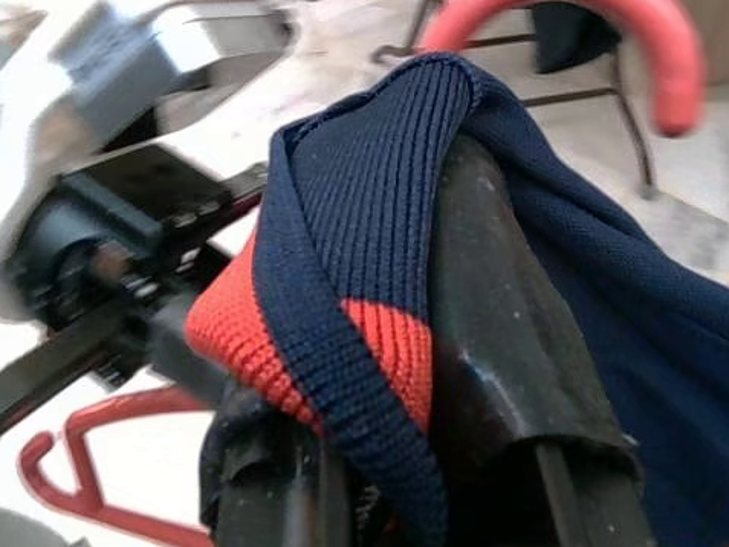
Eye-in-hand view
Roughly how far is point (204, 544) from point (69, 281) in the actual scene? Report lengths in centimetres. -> Just about 8.1 centimetres.
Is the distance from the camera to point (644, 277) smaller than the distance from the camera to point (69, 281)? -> yep
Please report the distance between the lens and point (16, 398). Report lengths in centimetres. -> That's 14.3 centimetres.
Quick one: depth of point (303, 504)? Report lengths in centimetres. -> I'd say 6.4 centimetres.
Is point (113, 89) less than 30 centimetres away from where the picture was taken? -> yep
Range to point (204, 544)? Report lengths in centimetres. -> Looks like 17.6 centimetres.
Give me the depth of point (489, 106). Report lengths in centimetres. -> The depth is 8.5 centimetres.
